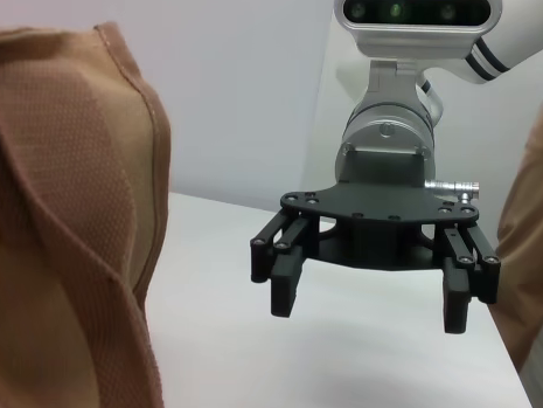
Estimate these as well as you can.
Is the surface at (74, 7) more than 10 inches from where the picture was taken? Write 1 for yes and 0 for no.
1
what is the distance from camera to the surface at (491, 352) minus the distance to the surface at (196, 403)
5.6 inches
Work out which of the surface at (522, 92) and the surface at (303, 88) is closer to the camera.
the surface at (303, 88)
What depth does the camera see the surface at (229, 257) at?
28.9 inches
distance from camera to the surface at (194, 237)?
30.6 inches
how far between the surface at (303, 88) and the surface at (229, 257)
11.2 inches
